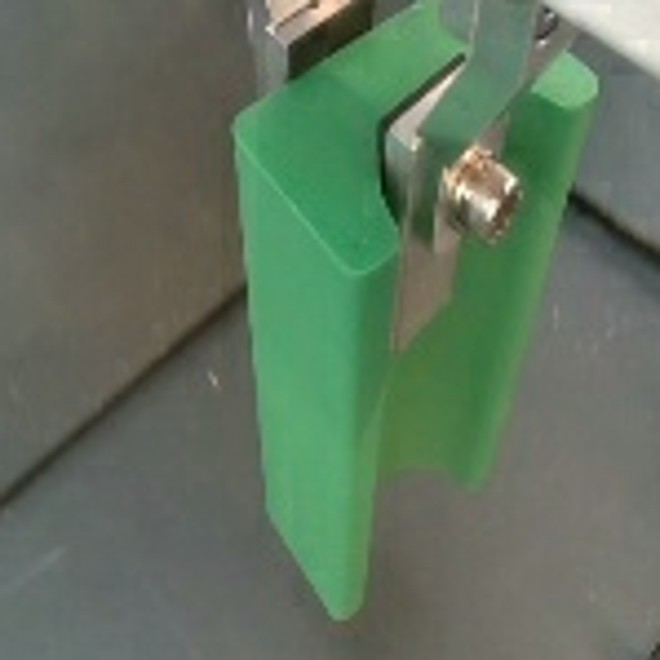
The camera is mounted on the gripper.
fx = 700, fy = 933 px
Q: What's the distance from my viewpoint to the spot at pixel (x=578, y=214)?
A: 0.363 m.
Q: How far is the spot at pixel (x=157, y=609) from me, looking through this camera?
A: 0.256 m.
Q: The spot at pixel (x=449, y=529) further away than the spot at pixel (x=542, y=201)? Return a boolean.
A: True
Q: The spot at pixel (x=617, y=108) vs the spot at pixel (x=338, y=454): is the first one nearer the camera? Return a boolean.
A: False
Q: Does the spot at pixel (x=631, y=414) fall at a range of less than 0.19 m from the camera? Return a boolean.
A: False
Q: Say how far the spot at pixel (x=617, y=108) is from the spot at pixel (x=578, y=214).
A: 0.042 m.
